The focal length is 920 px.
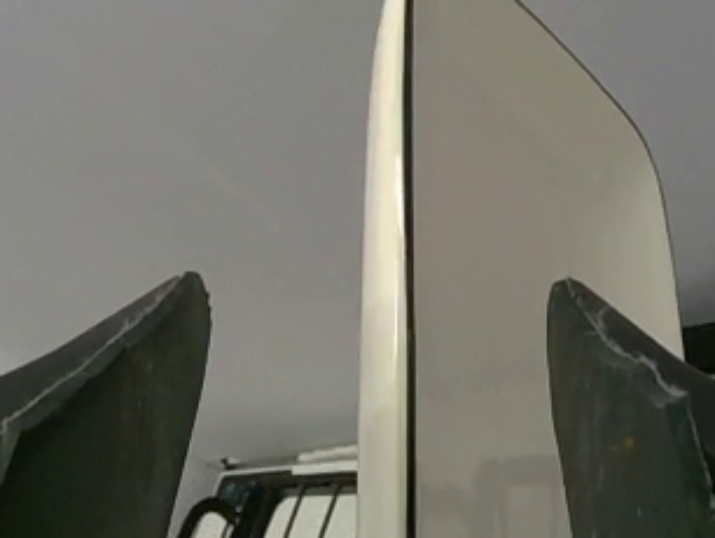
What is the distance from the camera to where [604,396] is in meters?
0.109

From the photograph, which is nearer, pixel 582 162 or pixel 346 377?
pixel 582 162

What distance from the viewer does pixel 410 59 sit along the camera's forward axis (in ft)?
0.612

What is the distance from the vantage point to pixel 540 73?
0.237 m

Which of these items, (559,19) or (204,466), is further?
(204,466)

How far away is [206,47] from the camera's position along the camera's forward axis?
0.491 meters

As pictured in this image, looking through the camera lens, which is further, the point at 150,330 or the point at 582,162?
the point at 582,162

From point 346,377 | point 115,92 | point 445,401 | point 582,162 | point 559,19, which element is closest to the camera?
point 445,401

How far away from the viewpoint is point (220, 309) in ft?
2.342

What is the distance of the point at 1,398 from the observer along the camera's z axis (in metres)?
0.097

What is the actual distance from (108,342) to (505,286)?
0.111 meters

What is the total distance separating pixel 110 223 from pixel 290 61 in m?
0.237

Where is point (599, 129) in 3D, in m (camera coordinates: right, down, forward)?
(0.072, -0.041, 0.266)

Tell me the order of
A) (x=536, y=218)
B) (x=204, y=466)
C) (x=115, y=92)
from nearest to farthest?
(x=536, y=218) < (x=115, y=92) < (x=204, y=466)

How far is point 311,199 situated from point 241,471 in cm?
42.2

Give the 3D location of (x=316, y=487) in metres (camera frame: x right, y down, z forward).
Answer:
(-0.018, 0.099, 0.429)

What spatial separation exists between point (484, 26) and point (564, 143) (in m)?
0.046

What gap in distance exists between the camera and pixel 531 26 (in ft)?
0.777

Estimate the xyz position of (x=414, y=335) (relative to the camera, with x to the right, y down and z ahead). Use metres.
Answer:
(0.011, 0.012, 0.171)

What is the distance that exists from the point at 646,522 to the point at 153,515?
0.212 feet

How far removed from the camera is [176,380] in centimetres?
13.3

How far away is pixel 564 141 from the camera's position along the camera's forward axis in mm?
245

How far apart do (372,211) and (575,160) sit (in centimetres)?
9.2
